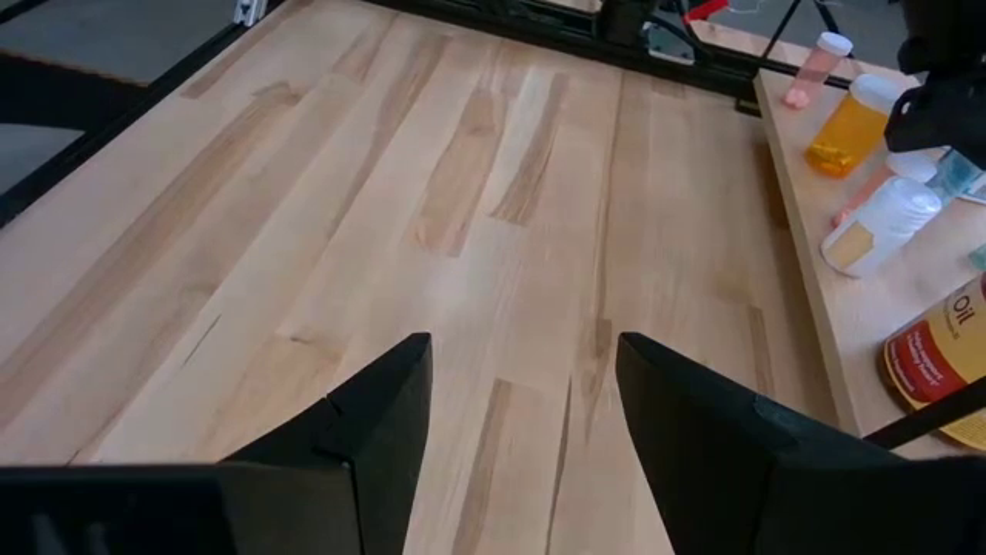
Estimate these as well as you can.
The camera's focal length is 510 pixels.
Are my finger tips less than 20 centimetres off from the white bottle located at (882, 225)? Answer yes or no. no
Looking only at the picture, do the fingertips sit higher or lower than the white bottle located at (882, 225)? lower
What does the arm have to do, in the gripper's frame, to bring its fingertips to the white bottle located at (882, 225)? 22.4 centimetres to the right, then 2.3 centimetres down, then 19.6 centimetres forward
